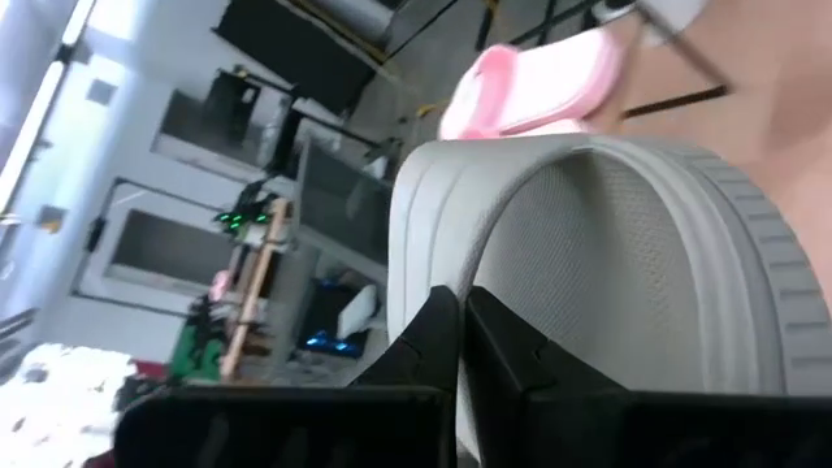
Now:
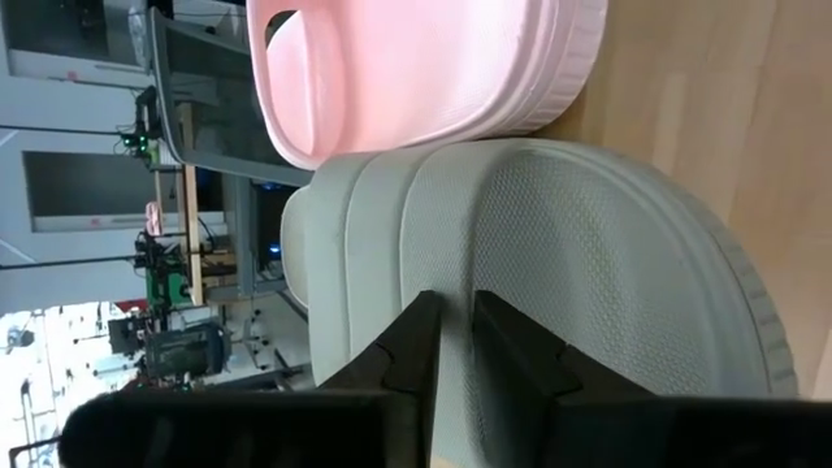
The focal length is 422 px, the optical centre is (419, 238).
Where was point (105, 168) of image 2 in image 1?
[195, 234]
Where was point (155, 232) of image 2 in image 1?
[216, 296]
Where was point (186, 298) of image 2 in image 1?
[214, 367]
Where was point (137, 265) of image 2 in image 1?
[188, 323]
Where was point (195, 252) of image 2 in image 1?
[244, 323]
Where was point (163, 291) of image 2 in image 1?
[197, 354]
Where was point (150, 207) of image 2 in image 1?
[220, 274]
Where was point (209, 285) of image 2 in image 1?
[243, 360]
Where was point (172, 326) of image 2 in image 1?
hidden
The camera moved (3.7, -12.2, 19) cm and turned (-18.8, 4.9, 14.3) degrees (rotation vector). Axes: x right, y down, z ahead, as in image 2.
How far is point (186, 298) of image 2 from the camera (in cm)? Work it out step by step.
Same point in image 1: (214, 367)
Lens distortion: small
Without the rotation = (214, 367) rotated by (18.8, -4.9, -14.3) degrees = (203, 278)
Shift in y = 278 − 298 = -20 px
Pixels from centre = 278 − 238 = 40 px
Depth = (focal length × move down − pixels from centre × move ahead) / shift = (422 × (-12.2) − 40 × 19) / (-20) = (-5148.4 − 760) / (-20) = -5908.4 / (-20) = 295.4 cm
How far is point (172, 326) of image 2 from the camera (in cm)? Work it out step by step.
Same point in image 1: hidden, so can't triangulate
Estimated depth ≈ 370.3 cm
